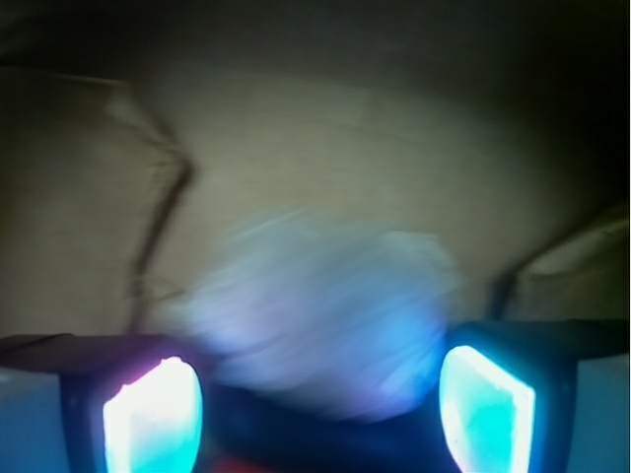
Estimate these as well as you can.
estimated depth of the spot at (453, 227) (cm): 9.1
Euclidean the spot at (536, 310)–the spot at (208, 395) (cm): 9.4
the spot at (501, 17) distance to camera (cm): 7.2
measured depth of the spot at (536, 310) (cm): 8.6
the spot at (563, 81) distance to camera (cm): 7.9
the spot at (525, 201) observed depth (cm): 9.0
